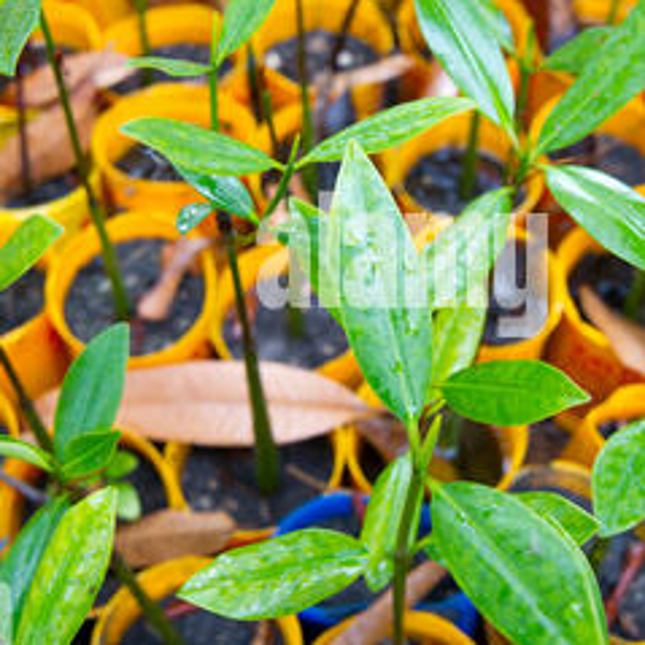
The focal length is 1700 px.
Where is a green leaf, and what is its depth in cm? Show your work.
Position in the image: (379, 287)
Opposite edges: (352, 144), (408, 416)
Size in pixels = √((408 − 352)² + (416 − 144)²) = 278 px
Actual size ≈ 11.0 cm
Distance = focal length × actual size ÷ size in pixels = 1700 × 11.0 ÷ 278 = 67.3 cm
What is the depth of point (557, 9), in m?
1.179
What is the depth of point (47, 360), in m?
1.118
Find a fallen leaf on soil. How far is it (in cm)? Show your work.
Position in the image: (174, 535)
Opposite edges: (117, 546), (233, 524)
Size in pixels = √((233 − 117)² + (546 − 524)²) = 118 px
Actual size ≈ 6.8 cm
Distance = focal length × actual size ÷ size in pixels = 1700 × 6.8 ÷ 118 = 98.0 cm
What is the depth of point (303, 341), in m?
1.122
